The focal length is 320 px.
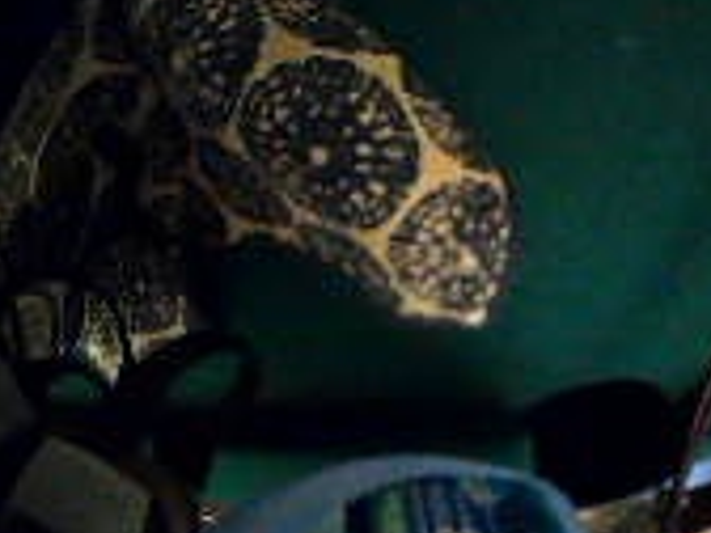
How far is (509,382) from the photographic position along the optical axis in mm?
137

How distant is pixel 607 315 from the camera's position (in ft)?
0.358

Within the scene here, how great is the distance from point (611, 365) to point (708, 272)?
0.226 ft

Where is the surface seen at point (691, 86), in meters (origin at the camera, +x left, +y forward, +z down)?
(-0.100, 0.061, -0.072)

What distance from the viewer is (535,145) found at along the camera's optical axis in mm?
90

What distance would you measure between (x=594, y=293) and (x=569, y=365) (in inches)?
1.69

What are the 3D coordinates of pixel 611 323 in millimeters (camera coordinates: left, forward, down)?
(-112, 110, 21)

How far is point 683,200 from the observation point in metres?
0.078

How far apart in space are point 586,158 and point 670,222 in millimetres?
46

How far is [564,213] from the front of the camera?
0.097m

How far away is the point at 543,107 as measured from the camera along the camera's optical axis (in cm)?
8.4

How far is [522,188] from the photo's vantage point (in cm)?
9.8

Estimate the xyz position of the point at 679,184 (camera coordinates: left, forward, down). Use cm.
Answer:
(-11.0, 7.7, -3.9)

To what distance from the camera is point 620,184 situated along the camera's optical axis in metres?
0.086

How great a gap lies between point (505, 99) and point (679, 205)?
77mm

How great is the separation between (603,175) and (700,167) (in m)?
0.042

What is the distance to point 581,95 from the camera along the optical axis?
0.078 m
